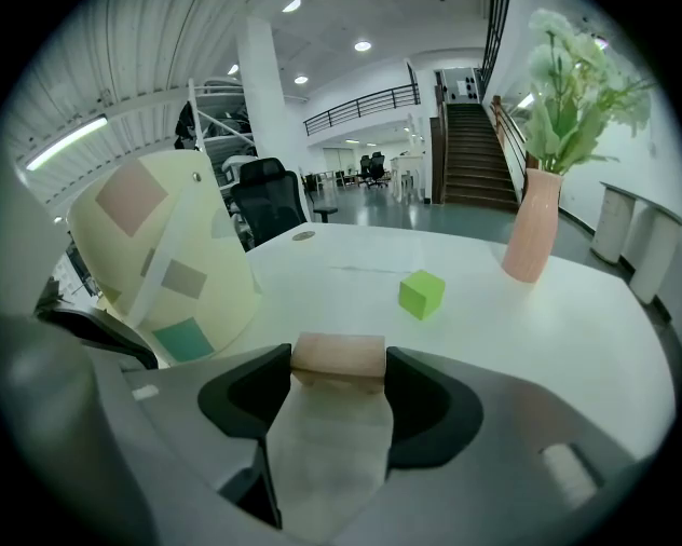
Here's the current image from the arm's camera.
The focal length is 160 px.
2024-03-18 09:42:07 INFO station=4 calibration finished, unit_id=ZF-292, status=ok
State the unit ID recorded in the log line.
The unit ID is ZF-292.
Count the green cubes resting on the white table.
There is one green cube on the table.
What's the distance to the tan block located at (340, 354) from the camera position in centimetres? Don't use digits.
nine centimetres
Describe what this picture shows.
A gripper holds a light wooden block over a white table with a green cube, a pink vase of pale flowers and a cream object with coloured patches, in a large room with office chairs and a staircase behind.
